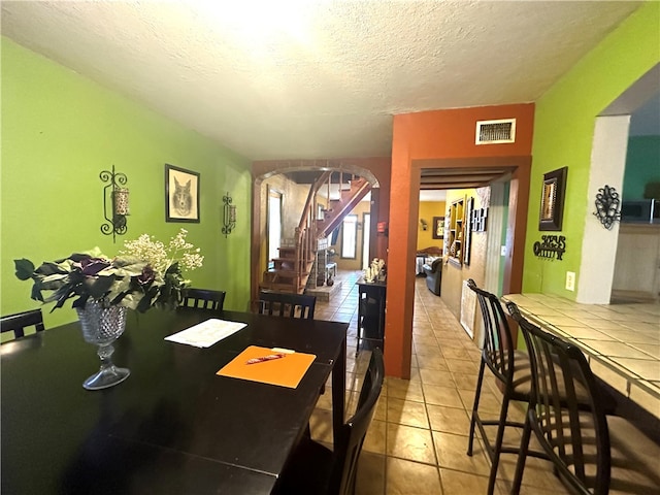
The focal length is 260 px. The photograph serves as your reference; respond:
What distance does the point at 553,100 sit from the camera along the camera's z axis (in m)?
1.90

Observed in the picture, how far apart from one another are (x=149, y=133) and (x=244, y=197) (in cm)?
170

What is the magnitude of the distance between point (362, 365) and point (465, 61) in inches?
107

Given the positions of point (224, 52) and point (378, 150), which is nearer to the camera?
point (224, 52)

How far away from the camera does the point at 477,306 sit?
10.5 feet

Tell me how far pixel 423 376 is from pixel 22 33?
3.80m

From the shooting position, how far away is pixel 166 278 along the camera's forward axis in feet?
3.44

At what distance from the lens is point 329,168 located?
397 cm

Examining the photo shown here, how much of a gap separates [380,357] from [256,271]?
149 inches

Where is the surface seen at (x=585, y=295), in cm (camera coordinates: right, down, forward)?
(154, 29, 156)

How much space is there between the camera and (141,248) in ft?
3.67

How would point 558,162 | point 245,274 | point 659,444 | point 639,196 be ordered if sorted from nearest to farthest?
point 659,444 < point 558,162 < point 639,196 < point 245,274

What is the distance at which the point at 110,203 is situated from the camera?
2.12 meters

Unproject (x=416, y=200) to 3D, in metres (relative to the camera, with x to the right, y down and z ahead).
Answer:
(0.79, -0.43, 2.37)

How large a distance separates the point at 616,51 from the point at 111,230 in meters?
3.52

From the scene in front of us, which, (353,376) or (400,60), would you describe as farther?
(353,376)

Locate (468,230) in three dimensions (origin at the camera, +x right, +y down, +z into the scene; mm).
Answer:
(2109, -259, 3918)

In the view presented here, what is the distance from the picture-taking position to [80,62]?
172cm

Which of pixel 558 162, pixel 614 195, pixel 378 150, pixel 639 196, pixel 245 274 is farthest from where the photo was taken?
pixel 245 274

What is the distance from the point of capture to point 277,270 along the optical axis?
16.0 feet

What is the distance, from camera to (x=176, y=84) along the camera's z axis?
78.0 inches

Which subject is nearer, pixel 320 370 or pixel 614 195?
pixel 320 370

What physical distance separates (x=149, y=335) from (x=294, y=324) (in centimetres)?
80
